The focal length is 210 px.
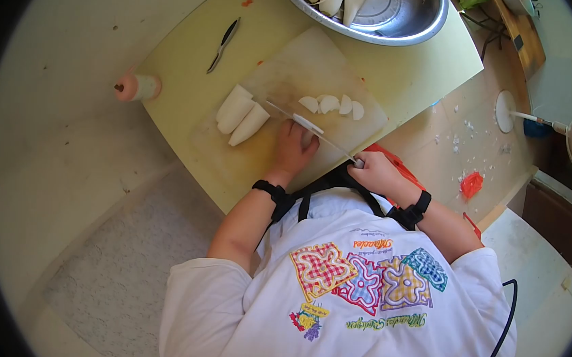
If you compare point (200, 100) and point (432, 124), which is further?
point (432, 124)

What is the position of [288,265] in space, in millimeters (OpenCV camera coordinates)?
(2, 103, 232)

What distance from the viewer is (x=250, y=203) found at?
393 mm

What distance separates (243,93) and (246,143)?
0.406ft

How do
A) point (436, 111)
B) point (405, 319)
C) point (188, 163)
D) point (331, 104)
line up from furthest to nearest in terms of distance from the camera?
point (436, 111) > point (188, 163) > point (331, 104) > point (405, 319)

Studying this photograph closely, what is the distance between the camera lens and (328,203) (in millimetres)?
422

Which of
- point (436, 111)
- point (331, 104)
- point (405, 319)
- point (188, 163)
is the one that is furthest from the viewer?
point (436, 111)

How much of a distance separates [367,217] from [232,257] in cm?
23.8

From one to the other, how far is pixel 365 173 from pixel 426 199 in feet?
0.427

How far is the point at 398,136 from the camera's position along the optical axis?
1231mm

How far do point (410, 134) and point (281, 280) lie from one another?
138.0 cm

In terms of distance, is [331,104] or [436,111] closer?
[331,104]

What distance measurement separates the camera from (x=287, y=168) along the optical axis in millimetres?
448

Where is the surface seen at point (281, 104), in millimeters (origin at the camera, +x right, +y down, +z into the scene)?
(-11, -176, 473)

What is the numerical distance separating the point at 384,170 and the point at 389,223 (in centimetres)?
10.0

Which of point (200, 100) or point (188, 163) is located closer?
point (200, 100)

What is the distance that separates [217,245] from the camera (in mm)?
338

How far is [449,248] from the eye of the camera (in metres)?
0.260

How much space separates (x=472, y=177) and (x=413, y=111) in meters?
1.619

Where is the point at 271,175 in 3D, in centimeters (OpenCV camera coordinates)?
(-3.2, -0.6, 45.7)

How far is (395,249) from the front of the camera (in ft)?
0.744

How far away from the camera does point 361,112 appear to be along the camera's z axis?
463 millimetres

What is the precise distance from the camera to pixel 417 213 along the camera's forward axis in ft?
1.041
